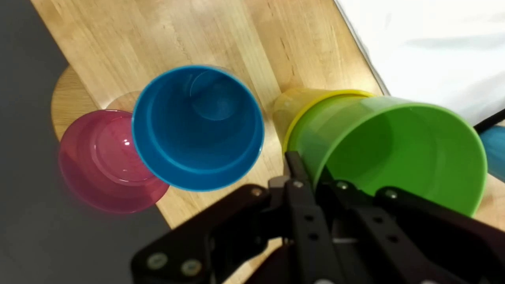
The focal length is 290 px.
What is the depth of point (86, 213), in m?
1.52
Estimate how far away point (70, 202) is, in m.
1.50
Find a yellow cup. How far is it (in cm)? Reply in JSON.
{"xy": [292, 113], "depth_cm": 20.9}
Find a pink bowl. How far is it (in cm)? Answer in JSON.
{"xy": [107, 176], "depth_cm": 35.9}
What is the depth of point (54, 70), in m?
1.30
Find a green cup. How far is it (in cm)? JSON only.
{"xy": [388, 141], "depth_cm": 21.4}
